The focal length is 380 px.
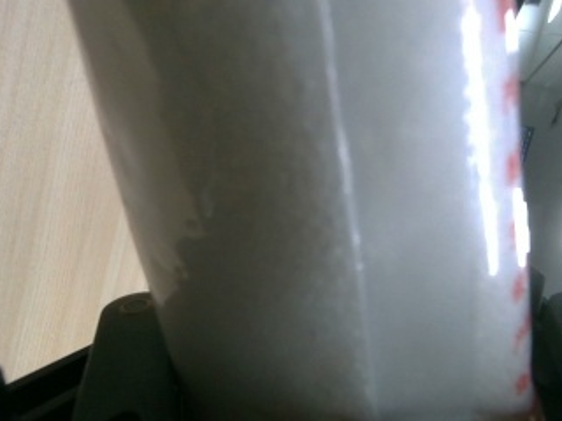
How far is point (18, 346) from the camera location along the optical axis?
208 mm

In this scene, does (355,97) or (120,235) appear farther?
(120,235)

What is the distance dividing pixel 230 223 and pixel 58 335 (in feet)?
0.75

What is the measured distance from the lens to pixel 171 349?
67 mm

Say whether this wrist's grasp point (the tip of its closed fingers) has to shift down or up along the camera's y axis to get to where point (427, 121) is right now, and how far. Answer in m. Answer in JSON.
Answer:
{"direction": "up", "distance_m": 0.018}

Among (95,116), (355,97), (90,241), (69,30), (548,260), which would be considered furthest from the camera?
(548,260)

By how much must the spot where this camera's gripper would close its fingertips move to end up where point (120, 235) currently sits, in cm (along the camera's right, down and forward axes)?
(-11.9, 1.0, 14.3)

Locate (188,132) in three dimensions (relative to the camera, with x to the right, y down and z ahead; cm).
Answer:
(-1.2, -1.0, 5.1)

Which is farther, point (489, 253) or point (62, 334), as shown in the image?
point (62, 334)

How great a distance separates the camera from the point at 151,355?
0.218ft

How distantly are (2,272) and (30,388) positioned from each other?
0.484 feet

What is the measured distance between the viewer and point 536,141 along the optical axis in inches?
123.62

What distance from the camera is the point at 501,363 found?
6.0 centimetres

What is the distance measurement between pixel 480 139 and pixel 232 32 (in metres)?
0.04

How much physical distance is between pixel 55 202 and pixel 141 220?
0.564 feet

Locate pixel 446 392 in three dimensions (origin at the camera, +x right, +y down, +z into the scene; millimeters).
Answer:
(26, 29, 59)

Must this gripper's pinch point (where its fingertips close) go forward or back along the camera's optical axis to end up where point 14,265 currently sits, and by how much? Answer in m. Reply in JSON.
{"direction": "forward", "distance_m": 0.081}

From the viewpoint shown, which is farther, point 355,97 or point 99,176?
point 99,176

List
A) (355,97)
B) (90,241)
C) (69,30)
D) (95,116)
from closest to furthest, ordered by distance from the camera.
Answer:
(355,97), (69,30), (95,116), (90,241)

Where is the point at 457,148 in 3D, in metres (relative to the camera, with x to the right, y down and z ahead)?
(0.024, -0.009, 0.051)

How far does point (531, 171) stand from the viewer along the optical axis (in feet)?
10.30

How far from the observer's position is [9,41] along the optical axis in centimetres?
16.2

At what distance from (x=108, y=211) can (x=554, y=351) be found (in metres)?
0.23

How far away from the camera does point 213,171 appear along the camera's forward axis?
0.169ft

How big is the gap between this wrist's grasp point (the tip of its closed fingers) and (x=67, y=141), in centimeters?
15.7

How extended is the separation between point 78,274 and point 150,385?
7.78 inches

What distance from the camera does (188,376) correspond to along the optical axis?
0.06 metres
